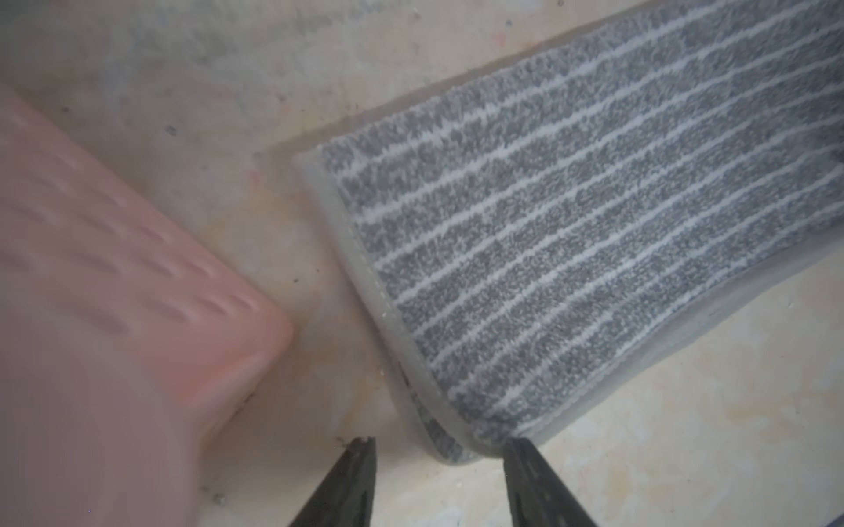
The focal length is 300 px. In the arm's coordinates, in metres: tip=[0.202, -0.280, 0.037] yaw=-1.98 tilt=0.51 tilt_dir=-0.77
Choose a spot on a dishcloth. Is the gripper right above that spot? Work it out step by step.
Dishcloth: pixel (594, 229)
Where the gripper would land: (417, 410)
Offset right in the image ~ 0.067 m
Offset up in the image ~ 0.066 m
Image right, in the arm's axes = (cos(yaw), sin(yaw)) = (cos(-1.98), sin(-1.98)) = (-0.398, -0.917)
Image up, in the arm's axes = (-sin(yaw), cos(yaw)) = (0.917, -0.398)
Move = offset right * image right + offset up * image up = 0.067 * (-0.398, -0.917) + 0.066 * (0.917, -0.398) = (0.034, -0.088) m
Target = tip + move = (0.202, -0.280) + (0.034, -0.088) = (0.236, -0.368) m
Length of the move = sqrt(0.034**2 + (-0.088)**2) = 0.094 m
Lined up (within 0.02 m)? 0.094 >= 0.02, so no
